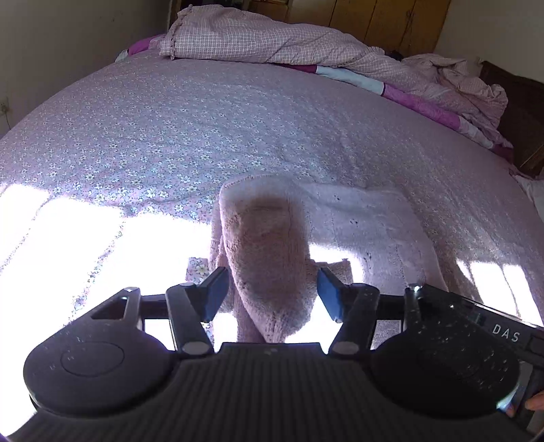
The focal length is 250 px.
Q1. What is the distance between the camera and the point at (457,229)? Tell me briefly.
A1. Around 14.7 inches.

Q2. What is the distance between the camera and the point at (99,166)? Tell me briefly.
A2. Around 11.3 inches.

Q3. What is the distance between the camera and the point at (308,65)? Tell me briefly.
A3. Around 32.4 inches.

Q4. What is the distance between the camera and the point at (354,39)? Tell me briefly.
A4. Around 32.6 inches.

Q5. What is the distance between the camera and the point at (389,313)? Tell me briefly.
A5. Around 3.5 inches.

